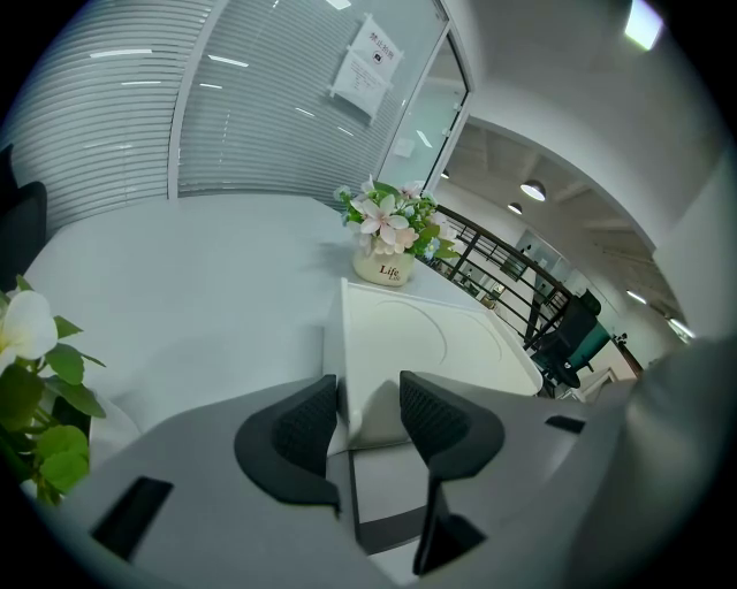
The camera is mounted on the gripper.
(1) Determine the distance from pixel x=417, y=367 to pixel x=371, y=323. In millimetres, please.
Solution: 53
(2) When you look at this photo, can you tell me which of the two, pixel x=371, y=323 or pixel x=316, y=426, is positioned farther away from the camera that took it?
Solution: pixel x=371, y=323
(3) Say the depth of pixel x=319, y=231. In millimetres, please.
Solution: 460
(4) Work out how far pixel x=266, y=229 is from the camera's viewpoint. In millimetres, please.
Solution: 371
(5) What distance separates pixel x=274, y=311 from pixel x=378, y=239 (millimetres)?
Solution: 189
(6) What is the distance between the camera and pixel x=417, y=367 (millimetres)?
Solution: 128
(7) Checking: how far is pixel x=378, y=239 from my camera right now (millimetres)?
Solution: 276
